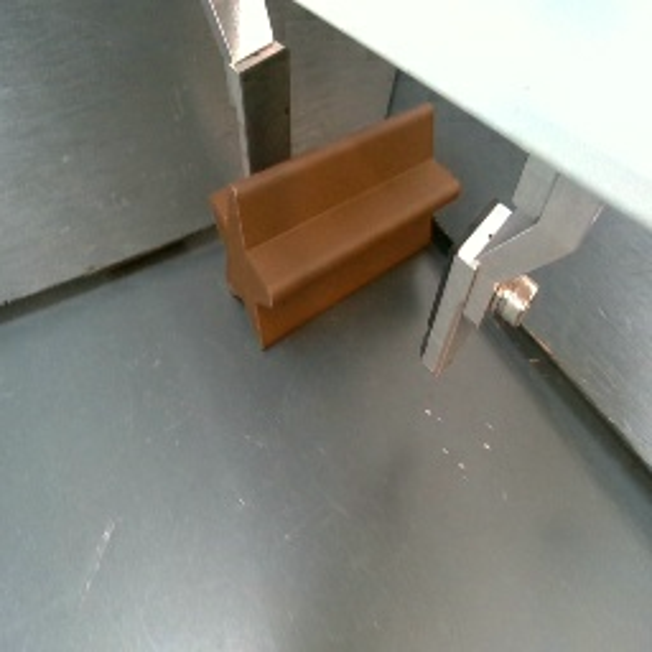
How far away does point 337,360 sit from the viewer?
0.560 feet

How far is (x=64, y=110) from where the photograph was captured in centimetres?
16.7

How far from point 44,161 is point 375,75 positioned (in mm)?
169

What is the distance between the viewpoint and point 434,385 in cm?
16.7

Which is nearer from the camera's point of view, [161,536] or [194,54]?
[161,536]

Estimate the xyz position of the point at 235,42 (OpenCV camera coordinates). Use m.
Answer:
(-0.029, -0.077, 0.141)

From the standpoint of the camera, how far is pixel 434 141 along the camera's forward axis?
21.3 centimetres

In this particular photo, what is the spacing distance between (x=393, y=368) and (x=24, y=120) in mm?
171

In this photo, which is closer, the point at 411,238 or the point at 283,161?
the point at 283,161

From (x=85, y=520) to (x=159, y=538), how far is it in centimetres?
2.6

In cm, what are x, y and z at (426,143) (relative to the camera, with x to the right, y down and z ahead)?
(5.0, -6.4, 18.4)

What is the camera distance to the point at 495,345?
0.180 meters

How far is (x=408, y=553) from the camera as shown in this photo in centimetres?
13.3

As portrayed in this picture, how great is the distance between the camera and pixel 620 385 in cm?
15.1

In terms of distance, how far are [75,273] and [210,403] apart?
77mm

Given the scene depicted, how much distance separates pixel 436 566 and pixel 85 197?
0.179 m

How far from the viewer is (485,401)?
16.5cm

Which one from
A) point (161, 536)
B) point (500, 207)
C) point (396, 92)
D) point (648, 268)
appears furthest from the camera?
point (396, 92)

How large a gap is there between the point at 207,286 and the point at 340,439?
0.273 feet

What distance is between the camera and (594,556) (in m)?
0.137

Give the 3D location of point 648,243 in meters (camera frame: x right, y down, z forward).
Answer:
(0.128, -0.025, 0.153)

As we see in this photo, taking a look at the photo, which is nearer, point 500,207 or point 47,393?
point 500,207

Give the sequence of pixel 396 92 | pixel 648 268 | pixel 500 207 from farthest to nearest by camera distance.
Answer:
pixel 396 92, pixel 648 268, pixel 500 207
